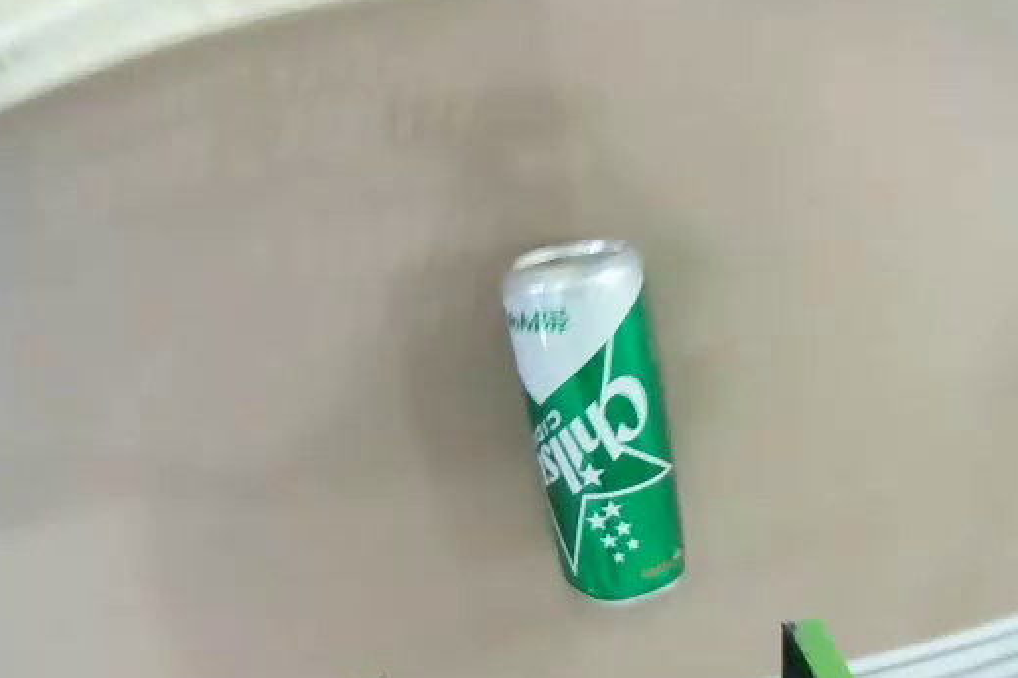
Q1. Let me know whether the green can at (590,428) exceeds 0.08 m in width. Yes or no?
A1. No

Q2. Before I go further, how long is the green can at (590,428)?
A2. Around 0.134 m long.

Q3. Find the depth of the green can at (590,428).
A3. Its depth is about 0.242 m.

